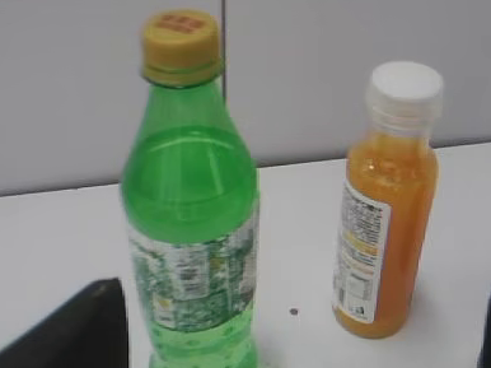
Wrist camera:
Operator: Compare the green soda bottle seen at (191, 196) and the orange juice bottle seen at (391, 177): which is nearer the fingertips?
Robot: The green soda bottle
